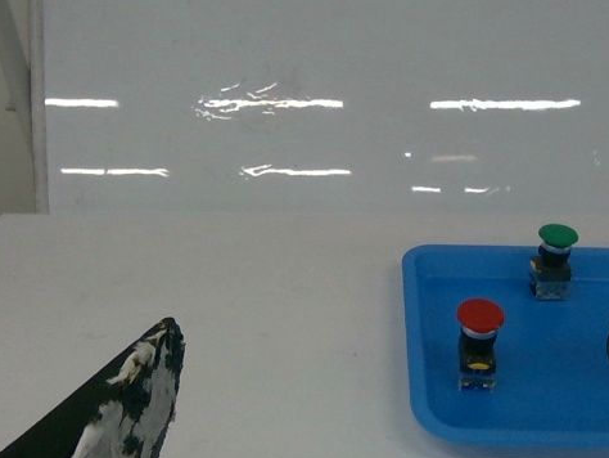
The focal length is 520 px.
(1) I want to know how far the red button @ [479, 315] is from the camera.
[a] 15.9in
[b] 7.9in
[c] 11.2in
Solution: [a]
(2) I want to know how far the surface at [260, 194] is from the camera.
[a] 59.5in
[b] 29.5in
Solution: [b]
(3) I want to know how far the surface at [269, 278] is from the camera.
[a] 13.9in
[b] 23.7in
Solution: [b]
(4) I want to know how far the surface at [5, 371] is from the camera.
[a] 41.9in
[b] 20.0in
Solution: [b]
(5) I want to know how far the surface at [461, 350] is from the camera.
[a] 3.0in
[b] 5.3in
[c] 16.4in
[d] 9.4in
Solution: [c]
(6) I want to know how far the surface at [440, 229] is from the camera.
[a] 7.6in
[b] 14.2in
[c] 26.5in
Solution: [c]
